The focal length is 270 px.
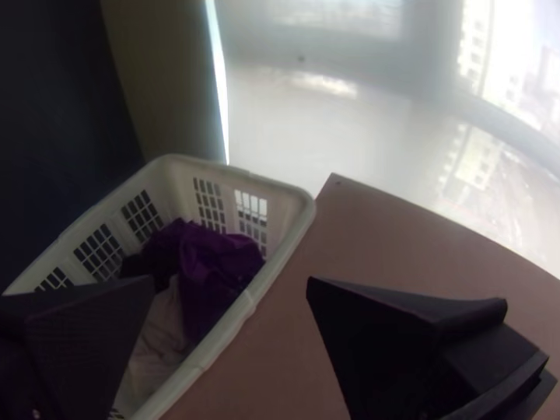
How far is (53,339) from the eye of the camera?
0.127 feet

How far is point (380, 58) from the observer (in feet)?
1.546

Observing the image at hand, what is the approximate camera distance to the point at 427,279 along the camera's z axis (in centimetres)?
36.7

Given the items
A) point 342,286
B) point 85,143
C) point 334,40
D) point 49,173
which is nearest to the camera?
point 342,286

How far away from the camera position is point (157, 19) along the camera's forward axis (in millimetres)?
635

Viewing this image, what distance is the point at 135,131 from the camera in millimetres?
1078

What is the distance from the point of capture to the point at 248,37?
0.574 meters

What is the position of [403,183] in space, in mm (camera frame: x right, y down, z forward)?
(310, -64, 619)

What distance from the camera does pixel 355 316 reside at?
7.6cm

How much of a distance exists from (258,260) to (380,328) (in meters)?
0.487

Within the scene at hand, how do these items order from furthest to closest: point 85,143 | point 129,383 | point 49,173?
1. point 85,143
2. point 49,173
3. point 129,383

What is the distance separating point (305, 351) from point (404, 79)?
52.7 centimetres

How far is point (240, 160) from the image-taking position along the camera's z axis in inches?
33.96

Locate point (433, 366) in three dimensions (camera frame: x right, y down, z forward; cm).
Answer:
(3.6, 3.3, 4.4)

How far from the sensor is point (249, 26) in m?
0.550

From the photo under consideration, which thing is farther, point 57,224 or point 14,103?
point 57,224

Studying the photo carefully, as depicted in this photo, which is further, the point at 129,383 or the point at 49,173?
the point at 49,173

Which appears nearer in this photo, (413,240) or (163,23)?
(413,240)

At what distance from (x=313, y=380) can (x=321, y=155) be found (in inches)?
21.89

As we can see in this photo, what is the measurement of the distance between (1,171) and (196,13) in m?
0.849

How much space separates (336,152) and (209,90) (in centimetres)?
42.0

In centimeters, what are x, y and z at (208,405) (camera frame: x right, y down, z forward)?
(-6.9, 22.1, 23.6)

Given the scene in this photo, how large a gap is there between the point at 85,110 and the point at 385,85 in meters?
1.037
